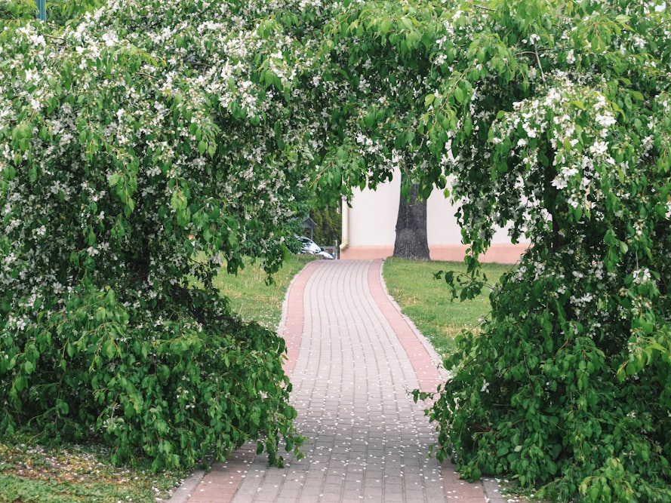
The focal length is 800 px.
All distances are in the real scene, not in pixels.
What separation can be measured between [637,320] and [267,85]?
289cm

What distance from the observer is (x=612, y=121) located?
15.5 feet

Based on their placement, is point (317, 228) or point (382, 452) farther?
point (317, 228)

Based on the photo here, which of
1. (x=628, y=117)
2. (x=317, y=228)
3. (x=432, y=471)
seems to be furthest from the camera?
(x=317, y=228)

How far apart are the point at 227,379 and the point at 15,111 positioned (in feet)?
8.10

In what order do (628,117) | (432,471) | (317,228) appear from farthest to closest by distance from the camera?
(317,228), (432,471), (628,117)

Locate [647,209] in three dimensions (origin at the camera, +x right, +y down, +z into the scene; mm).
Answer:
(1998, -271, 5111)

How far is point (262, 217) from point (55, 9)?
2.56 metres

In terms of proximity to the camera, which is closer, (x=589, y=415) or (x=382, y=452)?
(x=589, y=415)

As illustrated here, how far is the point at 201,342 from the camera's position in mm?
5925

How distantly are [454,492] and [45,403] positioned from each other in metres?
3.23

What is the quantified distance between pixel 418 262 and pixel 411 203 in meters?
2.00

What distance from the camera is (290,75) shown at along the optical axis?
5581 mm

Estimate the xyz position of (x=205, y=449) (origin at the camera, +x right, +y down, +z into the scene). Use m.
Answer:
(-0.98, 1.49, 6.03)

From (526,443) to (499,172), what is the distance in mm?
1991

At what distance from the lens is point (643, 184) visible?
510cm

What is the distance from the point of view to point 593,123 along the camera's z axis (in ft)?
15.9

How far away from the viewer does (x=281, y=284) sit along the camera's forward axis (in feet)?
68.5

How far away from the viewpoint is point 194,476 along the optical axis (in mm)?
6039

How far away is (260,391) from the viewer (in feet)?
20.4

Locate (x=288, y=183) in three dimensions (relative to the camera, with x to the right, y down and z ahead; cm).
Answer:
(-38, -55, 642)

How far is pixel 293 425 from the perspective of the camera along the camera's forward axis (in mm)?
7839

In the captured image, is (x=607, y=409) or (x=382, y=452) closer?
(x=607, y=409)
